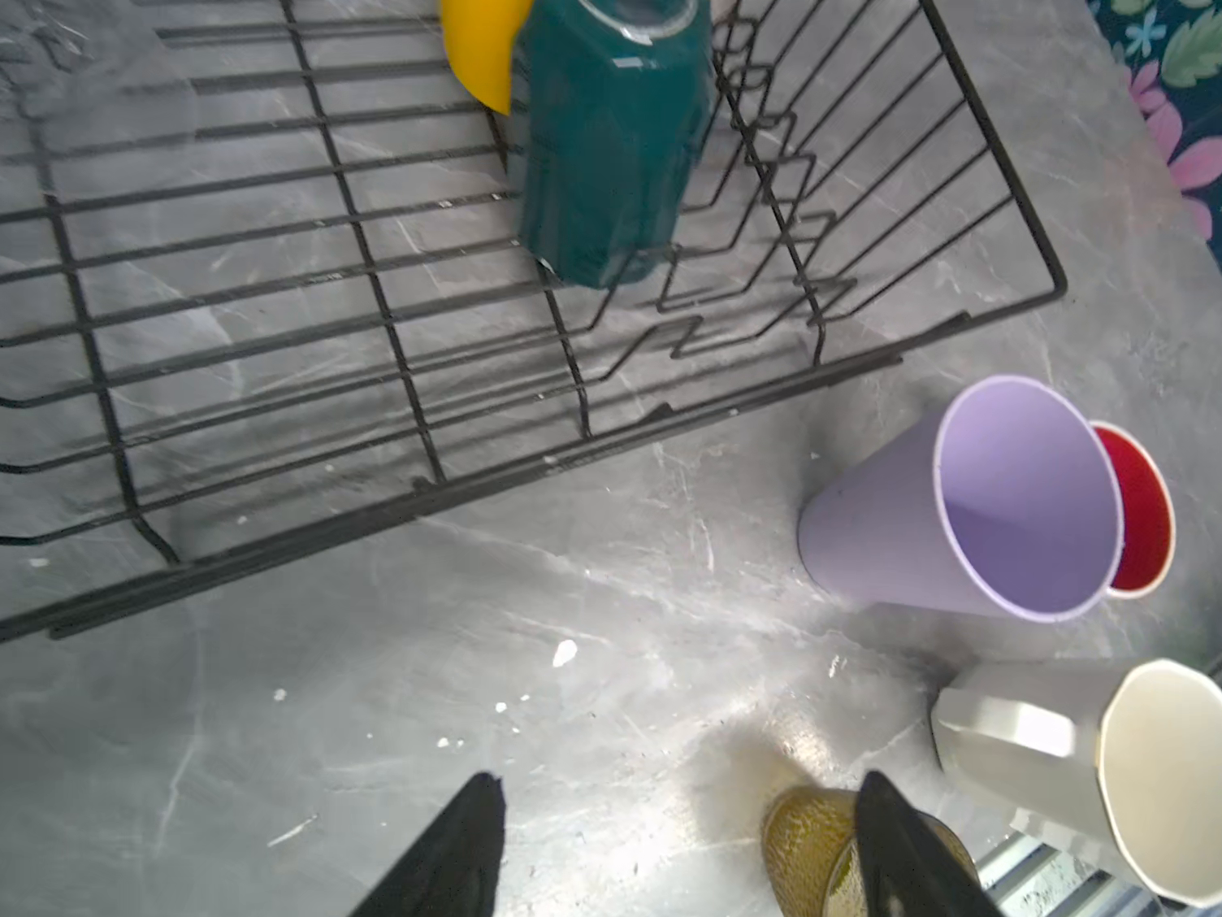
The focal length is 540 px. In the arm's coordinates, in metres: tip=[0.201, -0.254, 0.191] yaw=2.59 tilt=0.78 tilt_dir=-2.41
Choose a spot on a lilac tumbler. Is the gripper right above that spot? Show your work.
Lilac tumbler: at (977, 519)
Going straight down, the gripper lands at: (575, 713)
Error right in the image: about 0.180 m
Error up in the image: about 0.083 m
Image right, in the arm's axes = (cos(yaw), sin(yaw)) = (cos(2.59), sin(2.59)) = (-0.852, 0.524)
Image up, in the arm's axes = (-sin(yaw), cos(yaw)) = (-0.524, -0.852)
Move = error right * image right + error up * image up = 0.180 * (-0.852, 0.524) + 0.083 * (-0.524, -0.852) = (-0.197, 0.024) m
Goal = tip + move = (0.201, -0.254) + (-0.197, 0.024) = (0.004, -0.230) m
Distance to move = sqrt((-0.197)^2 + 0.024^2) = 0.198 m
Lined up (within 0.02 m)? 0.198 >= 0.02, so no
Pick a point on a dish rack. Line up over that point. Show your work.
Dish rack: at (262, 357)
Going straight down, the gripper lands at: (575, 713)
Error right in the image: about -0.151 m
Error up in the image: about 0.152 m
Image right, in the arm's axes = (cos(yaw), sin(yaw)) = (cos(2.59), sin(2.59)) = (-0.852, 0.524)
Image up, in the arm's axes = (-sin(yaw), cos(yaw)) = (-0.524, -0.852)
Move = error right * image right + error up * image up = -0.151 * (-0.852, 0.524) + 0.152 * (-0.524, -0.852) = (0.049, -0.209) m
Goal = tip + move = (0.201, -0.254) + (0.049, -0.209) = (0.250, -0.463) m
Distance to move = sqrt(0.049^2 + (-0.209)^2) = 0.215 m
Lined up to begin with (within 0.02 m)? 0.215 >= 0.02, so no
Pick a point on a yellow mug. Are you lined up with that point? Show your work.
Yellow mug: at (467, 42)
Going straight down, the gripper lands at: (575, 713)
Error right in the image: about -0.068 m
Error up in the image: about 0.277 m
Image right, in the arm's axes = (cos(yaw), sin(yaw)) = (cos(2.59), sin(2.59)) = (-0.852, 0.524)
Image up, in the arm's axes = (-sin(yaw), cos(yaw)) = (-0.524, -0.852)
Move = error right * image right + error up * image up = -0.068 * (-0.852, 0.524) + 0.277 * (-0.524, -0.852) = (-0.087, -0.272) m
Goal = tip + move = (0.201, -0.254) + (-0.087, -0.272) = (0.114, -0.526) m
Distance to move = sqrt((-0.087)^2 + (-0.272)^2) = 0.286 m
Lined up (within 0.02 m)? 0.286 >= 0.02, so no
